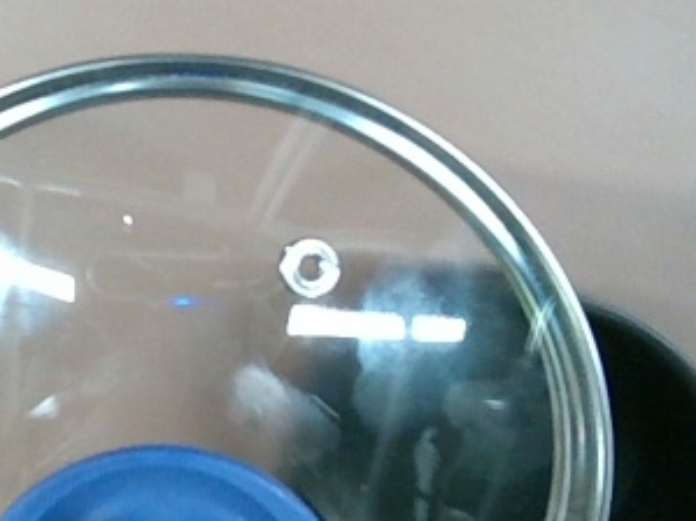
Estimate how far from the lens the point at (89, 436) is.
0.244 m

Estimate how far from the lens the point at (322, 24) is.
0.384 m

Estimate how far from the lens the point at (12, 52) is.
0.377 m

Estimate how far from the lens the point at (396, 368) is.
0.205 m

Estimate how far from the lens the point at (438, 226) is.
0.196 m

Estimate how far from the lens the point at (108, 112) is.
0.296 m

